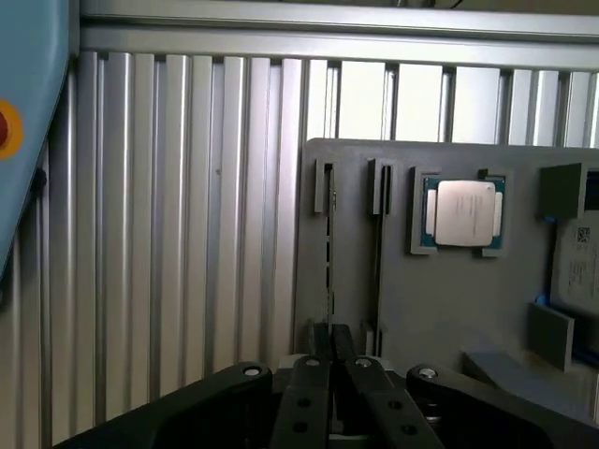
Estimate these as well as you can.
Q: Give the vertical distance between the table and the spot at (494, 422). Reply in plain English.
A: Measured up from the table, the spot at (494, 422) is at 17.2 cm.
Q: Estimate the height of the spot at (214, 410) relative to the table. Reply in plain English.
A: Relative to the table, the height of the spot at (214, 410) is 16.9 cm.
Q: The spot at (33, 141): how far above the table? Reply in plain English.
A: Relative to the table, the height of the spot at (33, 141) is 4.3 cm.
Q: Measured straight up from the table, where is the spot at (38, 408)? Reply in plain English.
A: Relative to the table, the height of the spot at (38, 408) is 0.0 cm.
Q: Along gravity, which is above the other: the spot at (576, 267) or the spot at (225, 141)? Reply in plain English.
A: Of the spot at (576, 267) and the spot at (225, 141), the spot at (576, 267) is higher.
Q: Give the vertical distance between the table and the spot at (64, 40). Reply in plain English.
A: Relative to the table, the height of the spot at (64, 40) is 4.3 cm.
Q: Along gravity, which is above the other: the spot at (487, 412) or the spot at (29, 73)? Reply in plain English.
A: The one that's higher is the spot at (487, 412).
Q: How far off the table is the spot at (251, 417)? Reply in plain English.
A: The spot at (251, 417) is 16.0 cm above the table.
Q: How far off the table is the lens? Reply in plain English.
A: The lens's height over the table is 25.6 cm.
